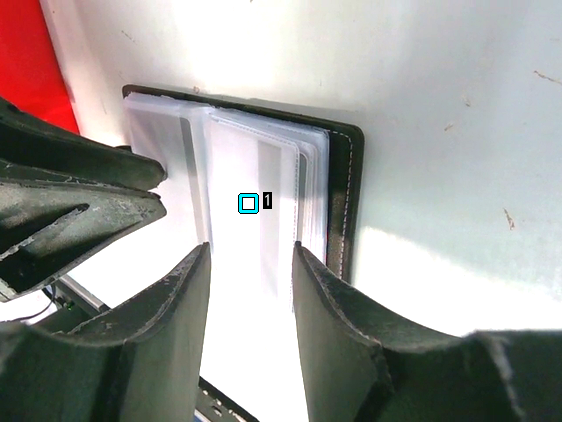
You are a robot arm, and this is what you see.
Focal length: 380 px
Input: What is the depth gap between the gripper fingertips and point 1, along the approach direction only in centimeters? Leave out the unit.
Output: 3.3
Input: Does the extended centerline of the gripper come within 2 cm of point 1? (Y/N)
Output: Y.
